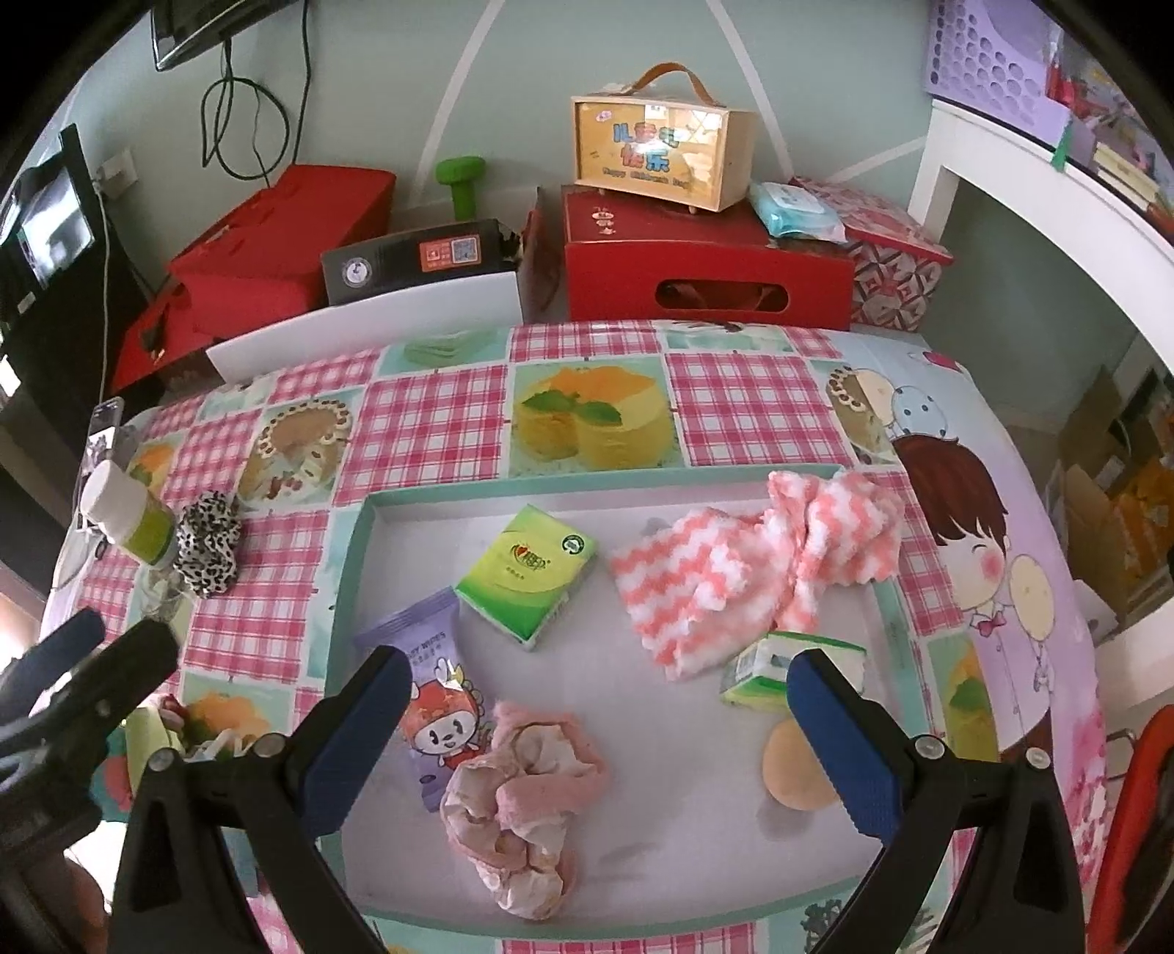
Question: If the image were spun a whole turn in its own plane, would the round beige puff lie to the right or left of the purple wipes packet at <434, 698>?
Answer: Right.

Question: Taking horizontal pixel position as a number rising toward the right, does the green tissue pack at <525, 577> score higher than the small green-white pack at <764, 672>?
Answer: No.

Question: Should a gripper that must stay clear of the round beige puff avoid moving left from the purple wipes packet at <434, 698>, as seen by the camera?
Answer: No.

